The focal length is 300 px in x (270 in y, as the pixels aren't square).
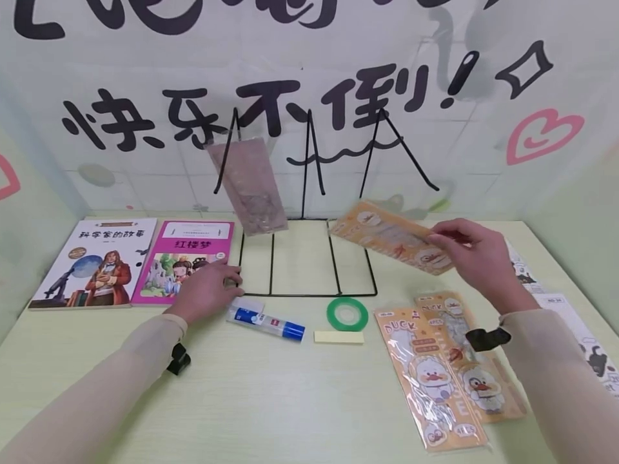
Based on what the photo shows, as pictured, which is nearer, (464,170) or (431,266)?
(431,266)

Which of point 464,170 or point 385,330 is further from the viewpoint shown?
point 464,170

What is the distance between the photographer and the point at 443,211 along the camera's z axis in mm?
682

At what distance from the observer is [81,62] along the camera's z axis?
363 millimetres

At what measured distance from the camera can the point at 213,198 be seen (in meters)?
0.62

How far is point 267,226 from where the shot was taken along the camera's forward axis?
0.56 meters

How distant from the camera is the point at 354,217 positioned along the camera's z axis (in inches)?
16.51

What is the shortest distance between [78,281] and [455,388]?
0.63 metres

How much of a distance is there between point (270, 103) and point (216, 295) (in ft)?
1.09

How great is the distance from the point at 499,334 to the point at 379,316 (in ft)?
0.58

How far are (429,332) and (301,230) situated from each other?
0.31 m

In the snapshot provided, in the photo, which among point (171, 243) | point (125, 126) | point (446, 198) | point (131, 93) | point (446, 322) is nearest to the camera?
point (131, 93)

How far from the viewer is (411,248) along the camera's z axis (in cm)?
46.5

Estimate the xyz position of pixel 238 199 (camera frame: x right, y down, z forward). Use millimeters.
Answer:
(-118, -61, 489)

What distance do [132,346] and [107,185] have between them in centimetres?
39.1

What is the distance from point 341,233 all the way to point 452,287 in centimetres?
27.2

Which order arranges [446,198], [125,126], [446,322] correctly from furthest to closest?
[446,198], [446,322], [125,126]

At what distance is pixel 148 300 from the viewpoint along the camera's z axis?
493mm

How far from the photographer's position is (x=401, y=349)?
1.569 ft

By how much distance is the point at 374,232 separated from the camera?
440 mm

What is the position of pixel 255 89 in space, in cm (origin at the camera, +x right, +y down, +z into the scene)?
(-7.8, -22.8, 42.6)

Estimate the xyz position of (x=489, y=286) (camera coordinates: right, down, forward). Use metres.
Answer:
(0.216, 0.073, 0.386)

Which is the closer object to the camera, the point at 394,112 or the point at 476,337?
the point at 476,337
